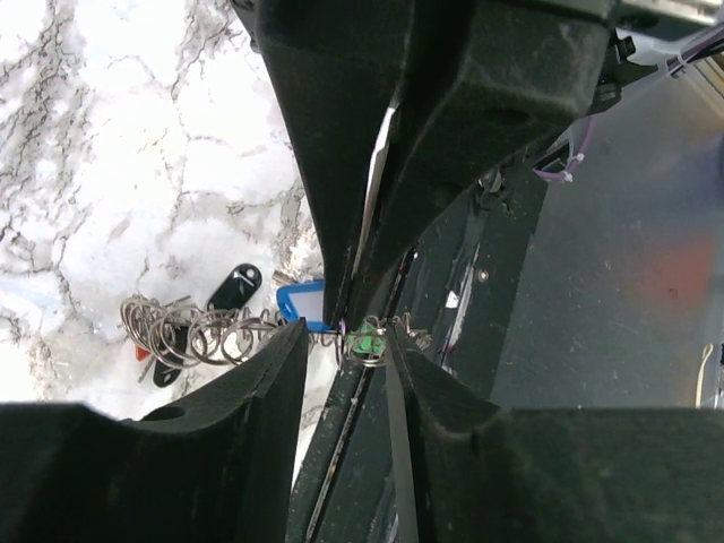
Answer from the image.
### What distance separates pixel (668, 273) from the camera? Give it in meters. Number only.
0.571

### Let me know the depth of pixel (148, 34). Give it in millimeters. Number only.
308

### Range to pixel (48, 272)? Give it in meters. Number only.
0.266

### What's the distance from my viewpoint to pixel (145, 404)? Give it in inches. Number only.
11.1

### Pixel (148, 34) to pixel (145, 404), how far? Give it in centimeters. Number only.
25.4

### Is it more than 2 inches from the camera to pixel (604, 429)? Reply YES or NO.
NO

